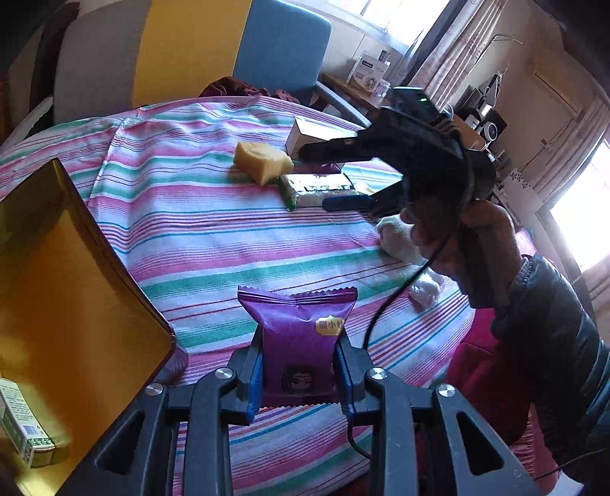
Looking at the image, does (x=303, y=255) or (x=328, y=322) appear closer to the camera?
(x=328, y=322)

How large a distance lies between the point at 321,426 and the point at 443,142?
23.9 cm

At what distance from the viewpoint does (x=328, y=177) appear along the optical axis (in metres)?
0.314

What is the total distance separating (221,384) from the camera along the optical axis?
0.225ft

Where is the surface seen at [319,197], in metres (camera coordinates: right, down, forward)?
(0.025, -0.088, 0.289)

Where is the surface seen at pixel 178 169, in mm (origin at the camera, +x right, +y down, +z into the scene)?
(-149, -119, 244)

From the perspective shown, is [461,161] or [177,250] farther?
[177,250]

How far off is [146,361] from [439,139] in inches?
10.74

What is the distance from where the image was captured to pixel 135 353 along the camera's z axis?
5.33 inches

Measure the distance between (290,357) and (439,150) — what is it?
0.535 feet

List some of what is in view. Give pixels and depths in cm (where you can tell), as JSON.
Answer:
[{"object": "cracker pack", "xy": [318, 189], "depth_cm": 28.9}, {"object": "purple snack packet", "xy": [299, 335], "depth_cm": 9.4}, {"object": "open gold-lined box", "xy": [73, 305]}, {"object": "small green-and-white carton", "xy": [21, 426]}]

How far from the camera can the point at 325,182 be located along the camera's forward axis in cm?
30.4

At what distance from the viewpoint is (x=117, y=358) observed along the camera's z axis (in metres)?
0.127

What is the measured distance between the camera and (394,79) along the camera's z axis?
111.8 centimetres

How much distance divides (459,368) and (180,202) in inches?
14.38

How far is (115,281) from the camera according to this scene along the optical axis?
153 millimetres

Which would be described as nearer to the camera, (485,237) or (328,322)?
(328,322)

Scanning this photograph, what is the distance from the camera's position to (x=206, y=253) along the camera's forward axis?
203 mm
